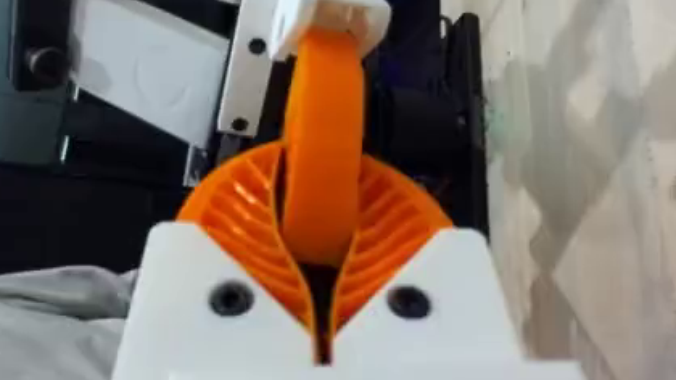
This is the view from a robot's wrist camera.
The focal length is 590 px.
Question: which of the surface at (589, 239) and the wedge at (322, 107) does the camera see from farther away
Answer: The surface at (589, 239), it's more distant.

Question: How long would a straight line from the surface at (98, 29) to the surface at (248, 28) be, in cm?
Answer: Around 9.2 cm, point to point.

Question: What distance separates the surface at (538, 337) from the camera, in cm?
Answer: It's 34.1 cm away.

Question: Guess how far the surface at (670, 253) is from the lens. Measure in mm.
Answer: Approximately 260 mm.

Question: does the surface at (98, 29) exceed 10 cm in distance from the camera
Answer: yes

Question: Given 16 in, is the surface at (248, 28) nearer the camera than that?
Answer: yes

